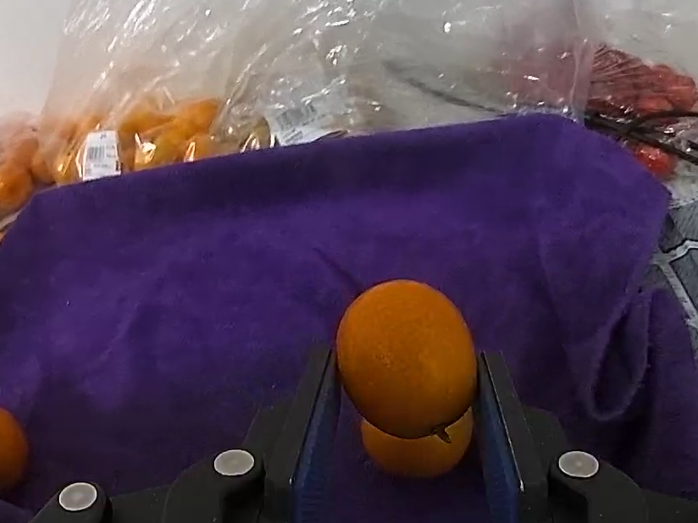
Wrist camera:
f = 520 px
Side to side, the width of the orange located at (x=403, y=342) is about 29mm.
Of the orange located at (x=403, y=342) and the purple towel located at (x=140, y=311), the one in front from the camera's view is the orange.
